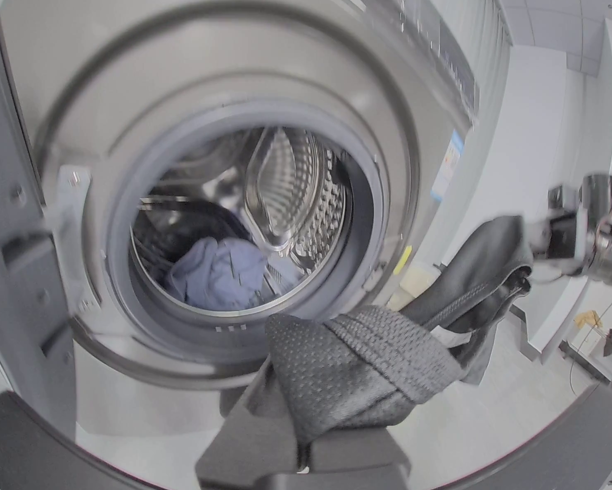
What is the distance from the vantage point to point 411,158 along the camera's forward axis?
254 millimetres

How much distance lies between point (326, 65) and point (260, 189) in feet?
1.17

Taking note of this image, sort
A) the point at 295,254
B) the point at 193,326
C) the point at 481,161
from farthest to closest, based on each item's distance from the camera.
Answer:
the point at 481,161 > the point at 295,254 > the point at 193,326

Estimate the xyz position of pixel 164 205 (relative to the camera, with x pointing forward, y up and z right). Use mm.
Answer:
(393, 77, -297)

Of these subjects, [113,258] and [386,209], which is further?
[386,209]

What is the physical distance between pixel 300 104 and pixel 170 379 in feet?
1.18

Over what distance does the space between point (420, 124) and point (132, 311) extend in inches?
15.04

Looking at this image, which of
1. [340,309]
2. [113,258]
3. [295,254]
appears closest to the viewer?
[113,258]

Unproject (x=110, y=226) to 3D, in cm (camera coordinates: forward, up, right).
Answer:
(12.4, 1.0, -14.6)

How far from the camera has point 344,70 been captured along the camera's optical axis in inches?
6.14

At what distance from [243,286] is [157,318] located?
231 millimetres

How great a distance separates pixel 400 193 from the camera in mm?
282

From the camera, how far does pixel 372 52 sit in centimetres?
14.7

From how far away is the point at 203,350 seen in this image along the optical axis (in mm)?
245

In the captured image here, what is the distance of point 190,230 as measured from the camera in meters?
0.46

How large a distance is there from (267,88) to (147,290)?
25.1 centimetres

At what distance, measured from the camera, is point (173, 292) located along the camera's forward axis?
0.31 metres

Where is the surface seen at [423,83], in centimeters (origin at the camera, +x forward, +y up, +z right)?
(19.2, 18.6, 14.3)

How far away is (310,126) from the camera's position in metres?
0.16

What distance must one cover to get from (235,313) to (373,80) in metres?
0.37

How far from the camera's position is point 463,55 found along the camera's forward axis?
209mm

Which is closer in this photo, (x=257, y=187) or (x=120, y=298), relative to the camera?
(x=120, y=298)

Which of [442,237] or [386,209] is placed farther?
[442,237]
